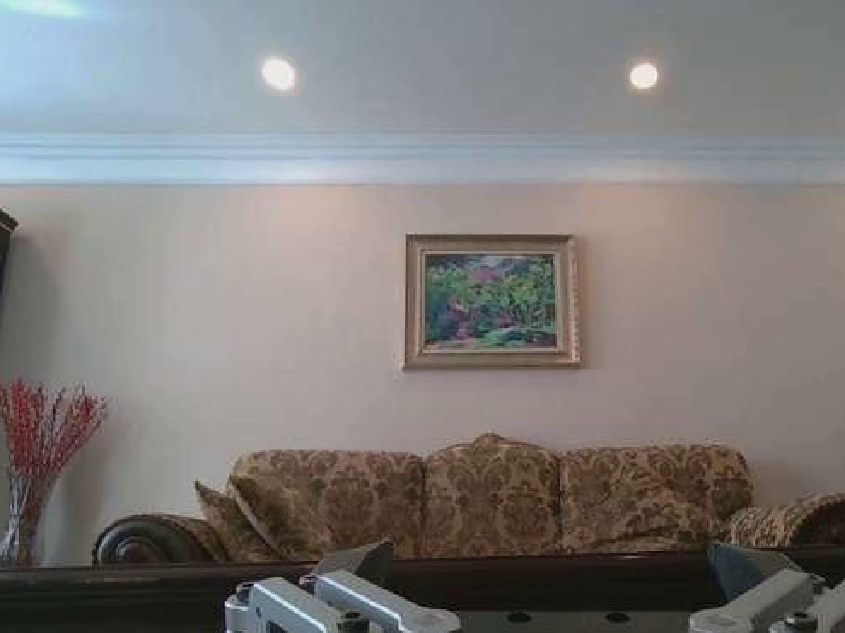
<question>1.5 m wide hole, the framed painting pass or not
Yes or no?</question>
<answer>yes</answer>
